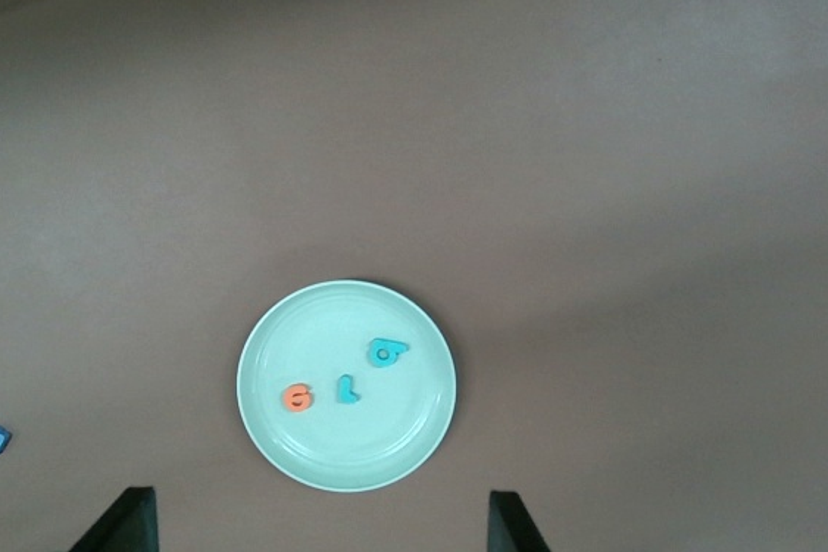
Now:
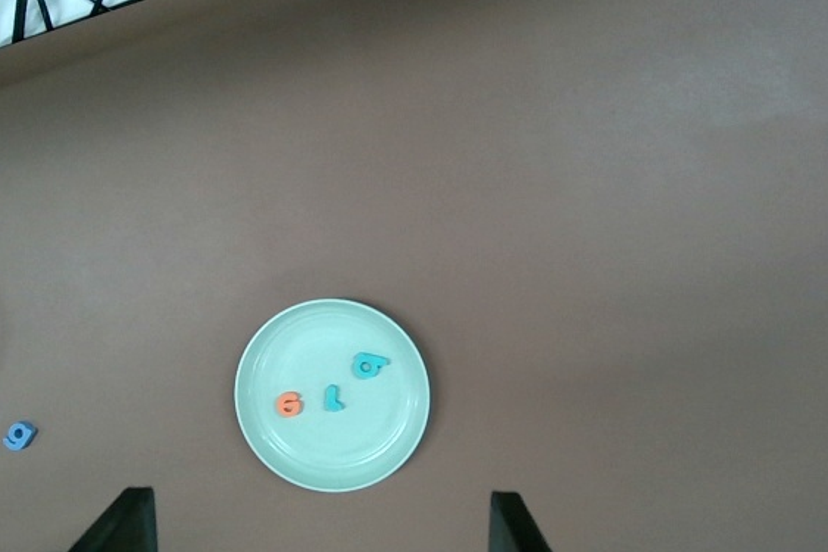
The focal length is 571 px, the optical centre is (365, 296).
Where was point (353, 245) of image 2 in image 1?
[366, 217]
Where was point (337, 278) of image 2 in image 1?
[348, 256]
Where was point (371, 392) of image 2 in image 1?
[389, 381]
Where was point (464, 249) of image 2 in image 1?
[491, 220]
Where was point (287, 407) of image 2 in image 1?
[296, 400]
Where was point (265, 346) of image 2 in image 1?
[269, 335]
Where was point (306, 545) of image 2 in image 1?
[320, 547]
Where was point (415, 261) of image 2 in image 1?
[436, 234]
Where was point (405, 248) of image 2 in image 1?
[424, 219]
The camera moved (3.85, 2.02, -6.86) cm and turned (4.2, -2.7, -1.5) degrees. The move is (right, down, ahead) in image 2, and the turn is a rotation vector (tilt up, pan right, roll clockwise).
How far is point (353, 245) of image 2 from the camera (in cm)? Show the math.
Same point in image 1: (366, 217)
Lens distortion: small
With the camera's turn undone = (366, 217) rotated by (-4.2, 2.7, 1.5) degrees = (394, 260)
Parallax in x = 394 - 353 = 41 px
Pixels from centre = 394 - 365 = 29 px
Depth = (focal length * move right - pixels from centre * move ahead) / parallax = (571 * 3.85 - 29 * (-6.86)) / 41 = (2198.35 - (-198.94)) / 41 = 2397.29 / 41 = 58.5 cm
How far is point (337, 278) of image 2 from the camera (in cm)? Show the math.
Same point in image 1: (348, 256)
Lens distortion: small
With the camera's turn undone = (348, 256) rotated by (-4.2, 2.7, 1.5) degrees = (375, 298)
Parallax in x = 375 - 337 = 38 px
Pixels from centre = 375 - 365 = 10 px
Depth = (focal length * move right - pixels from centre * move ahead) / parallax = (571 * 3.85 - 10 * (-6.86)) / 38 = (2198.35 - (-68.6)) / 38 = 2266.95 / 38 = 59.7 cm
